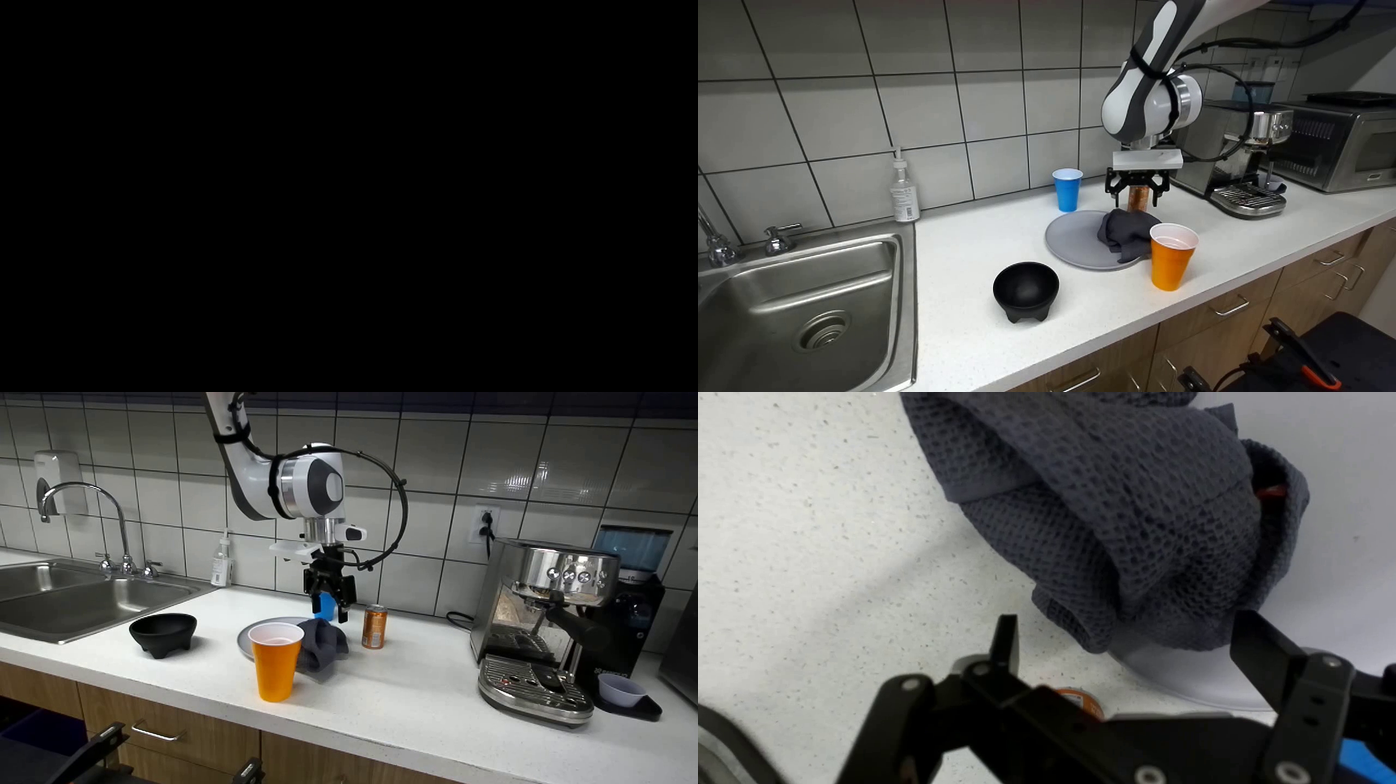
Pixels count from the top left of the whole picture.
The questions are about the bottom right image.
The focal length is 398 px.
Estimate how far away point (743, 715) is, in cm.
32.7
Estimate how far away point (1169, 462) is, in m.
0.14
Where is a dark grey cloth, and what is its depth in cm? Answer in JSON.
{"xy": [1134, 512], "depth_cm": 13.6}
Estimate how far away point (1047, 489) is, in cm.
15.9
